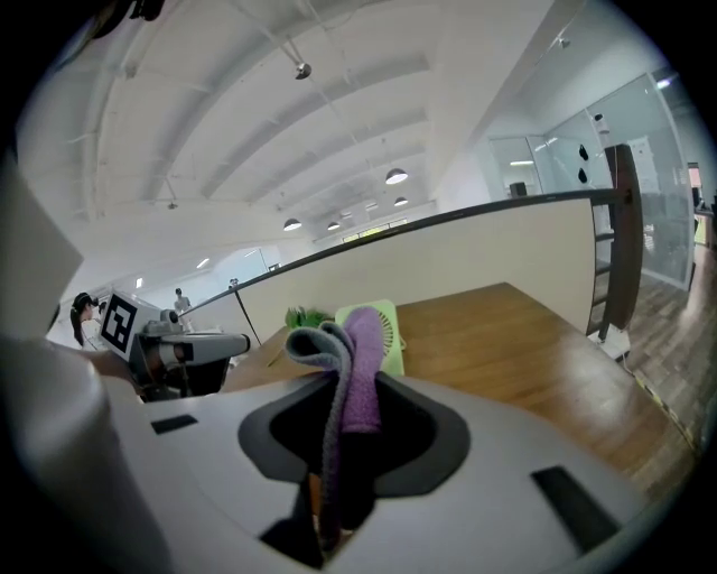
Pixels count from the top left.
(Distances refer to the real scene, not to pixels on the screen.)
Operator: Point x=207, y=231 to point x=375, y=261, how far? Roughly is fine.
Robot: 520 centimetres
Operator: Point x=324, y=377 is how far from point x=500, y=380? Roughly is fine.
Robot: 29 centimetres
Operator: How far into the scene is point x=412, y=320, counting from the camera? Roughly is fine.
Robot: 49 centimetres
